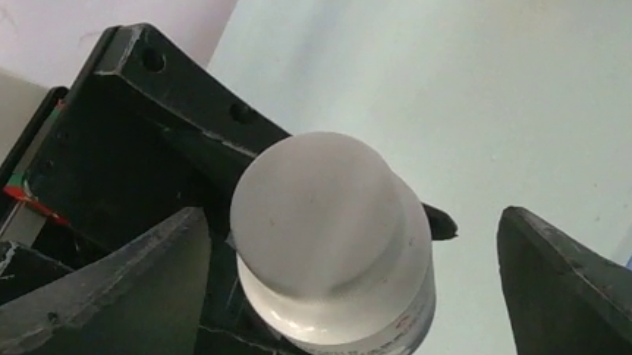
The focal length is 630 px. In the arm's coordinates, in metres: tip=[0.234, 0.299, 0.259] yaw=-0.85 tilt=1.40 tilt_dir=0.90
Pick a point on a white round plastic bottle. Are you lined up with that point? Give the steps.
White round plastic bottle: at (326, 213)
Where the gripper would land, going straight down: (353, 221)
Gap right in the picture ≈ 0.003 m
Gap up in the picture ≈ -0.001 m
Picture right, in the arm's axes = (cos(yaw), sin(yaw)) = (cos(-0.85), sin(-0.85)) = (0.660, -0.751)
Picture up, in the arm's axes = (-sin(yaw), cos(yaw)) = (0.751, 0.660)
Move = gap right × picture right + gap up × picture up = 0.003 × (0.660, -0.751) + (-0.001) × (0.751, 0.660) = (0.001, -0.003) m
Target = tip + move = (0.234, 0.299) + (0.001, -0.003) = (0.235, 0.296) m
Length of the move = √(0.001² + (-0.003)²) = 0.003 m
Lined up (within 0.02 m)? 0.003 < 0.02, so yes
